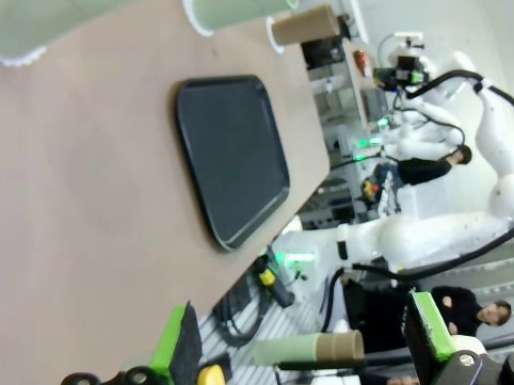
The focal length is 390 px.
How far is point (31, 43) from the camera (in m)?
0.27
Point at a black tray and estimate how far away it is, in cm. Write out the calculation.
Pixel: (225, 117)
Edge pixels: (214, 79), (255, 230)
Apparent size = √((255 - 214)² + (230 - 79)²) = 156 px
Actual size ≈ 26.0 cm
Depth = focal length × actual size / apparent size = 390 × 26.0 / 156 = 65.0 cm
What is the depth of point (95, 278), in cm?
34.3
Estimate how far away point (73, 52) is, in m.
0.36
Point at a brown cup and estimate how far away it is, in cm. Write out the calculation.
Pixel: (318, 22)
Edge pixels: (302, 13), (307, 41)
Apparent size = √((307 - 302)² + (41 - 13)²) = 28 px
Actual size ≈ 6.9 cm
Depth = focal length × actual size / apparent size = 390 × 6.9 / 28 = 96.1 cm
